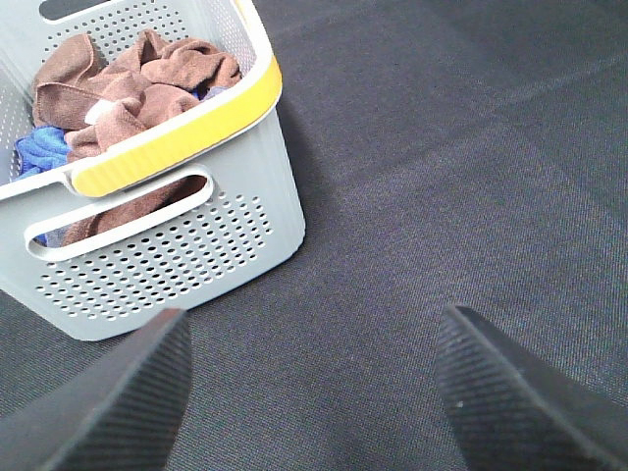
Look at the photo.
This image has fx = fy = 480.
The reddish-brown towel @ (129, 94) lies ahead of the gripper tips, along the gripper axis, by 40.1 cm.
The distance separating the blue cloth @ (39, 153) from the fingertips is 44.5 cm.
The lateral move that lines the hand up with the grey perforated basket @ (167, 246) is 10.3 cm to the left.
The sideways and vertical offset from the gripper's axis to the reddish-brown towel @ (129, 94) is 17.8 cm to the left and 1.1 cm up.
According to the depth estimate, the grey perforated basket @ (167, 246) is 35.5 cm from the camera.
